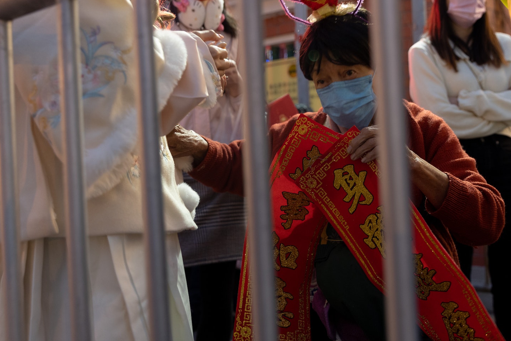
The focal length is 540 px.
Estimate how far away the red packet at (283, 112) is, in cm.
227.5
